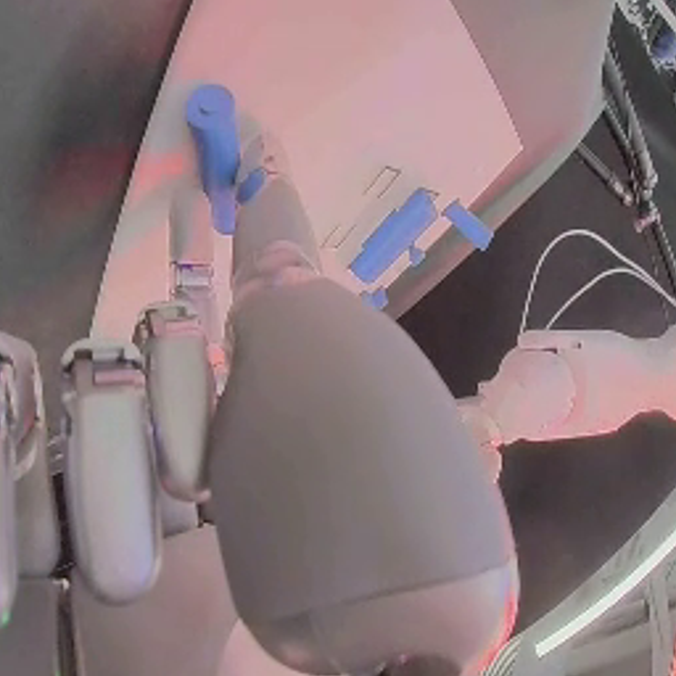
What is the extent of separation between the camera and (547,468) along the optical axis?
3.281 feet

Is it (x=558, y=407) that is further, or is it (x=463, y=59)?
(x=558, y=407)

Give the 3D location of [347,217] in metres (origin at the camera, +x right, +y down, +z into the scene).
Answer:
(0.006, -0.052, 0.192)

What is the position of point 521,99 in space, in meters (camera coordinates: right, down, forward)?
(0.155, -0.147, 0.248)

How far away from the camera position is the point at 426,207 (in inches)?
8.12

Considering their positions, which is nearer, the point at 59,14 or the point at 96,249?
the point at 59,14

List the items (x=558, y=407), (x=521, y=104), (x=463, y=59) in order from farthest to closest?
(x=558, y=407) → (x=521, y=104) → (x=463, y=59)

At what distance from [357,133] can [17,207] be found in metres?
0.138

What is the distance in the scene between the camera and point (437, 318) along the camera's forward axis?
2.947 feet

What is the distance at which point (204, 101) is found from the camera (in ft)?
0.288

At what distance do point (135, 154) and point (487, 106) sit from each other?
22.3cm

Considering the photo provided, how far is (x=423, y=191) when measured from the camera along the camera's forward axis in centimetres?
20.4

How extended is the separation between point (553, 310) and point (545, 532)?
0.642 meters

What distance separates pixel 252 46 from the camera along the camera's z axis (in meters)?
0.086

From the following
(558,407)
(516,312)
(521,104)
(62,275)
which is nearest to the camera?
(62,275)

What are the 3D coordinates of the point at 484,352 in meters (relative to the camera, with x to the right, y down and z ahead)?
(0.361, 0.031, 0.858)

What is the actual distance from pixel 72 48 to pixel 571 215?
2.858ft

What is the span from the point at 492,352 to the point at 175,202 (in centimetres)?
85.6

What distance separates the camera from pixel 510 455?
102.9cm

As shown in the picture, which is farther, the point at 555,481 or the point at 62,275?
the point at 555,481

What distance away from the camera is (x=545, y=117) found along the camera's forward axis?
0.335m

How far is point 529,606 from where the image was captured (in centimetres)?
109.9

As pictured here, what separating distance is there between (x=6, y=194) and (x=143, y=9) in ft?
0.187
